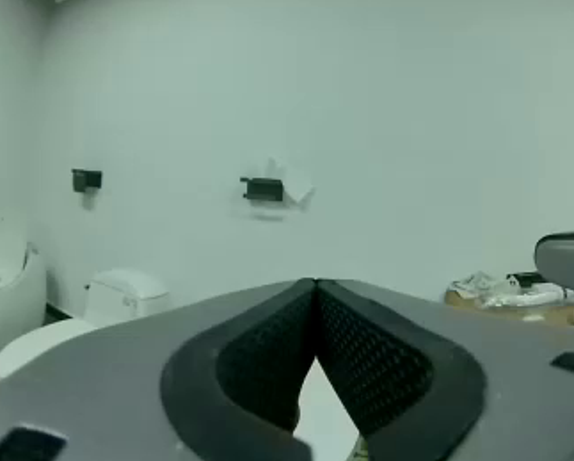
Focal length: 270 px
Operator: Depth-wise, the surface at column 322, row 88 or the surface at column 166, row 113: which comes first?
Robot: Checking the surface at column 322, row 88 against the surface at column 166, row 113, the one with less depth is the surface at column 322, row 88.
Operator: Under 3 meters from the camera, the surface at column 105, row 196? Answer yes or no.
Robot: Yes
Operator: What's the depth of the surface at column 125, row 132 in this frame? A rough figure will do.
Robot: The estimated depth of the surface at column 125, row 132 from the camera is 1.3 meters.
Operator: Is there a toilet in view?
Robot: Yes, on the left.
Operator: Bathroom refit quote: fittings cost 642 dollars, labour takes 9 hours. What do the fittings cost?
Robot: The fittings cost 642 dollars.
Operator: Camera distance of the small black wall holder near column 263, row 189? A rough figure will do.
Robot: Looking through the camera, the small black wall holder near column 263, row 189 is about 1.2 meters away.
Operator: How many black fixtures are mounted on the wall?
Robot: There are two black fixtures on the wall.
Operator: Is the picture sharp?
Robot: No, the picture is rather soft and lacks fine detail.
